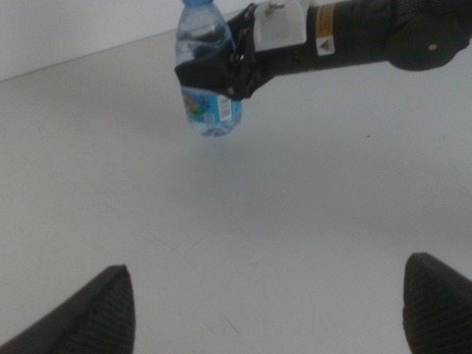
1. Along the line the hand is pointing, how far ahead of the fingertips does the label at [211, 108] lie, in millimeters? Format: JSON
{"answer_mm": 358}
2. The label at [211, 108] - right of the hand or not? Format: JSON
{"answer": false}
